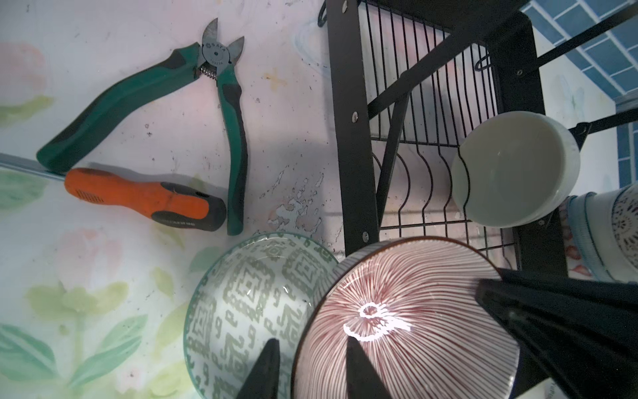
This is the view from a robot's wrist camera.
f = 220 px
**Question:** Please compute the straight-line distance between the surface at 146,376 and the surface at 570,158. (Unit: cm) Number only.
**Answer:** 38.7

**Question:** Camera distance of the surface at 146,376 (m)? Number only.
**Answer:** 0.171

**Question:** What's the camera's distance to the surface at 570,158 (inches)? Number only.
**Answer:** 7.6

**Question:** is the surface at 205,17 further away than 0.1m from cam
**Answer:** yes

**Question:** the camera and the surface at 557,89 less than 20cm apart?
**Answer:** no

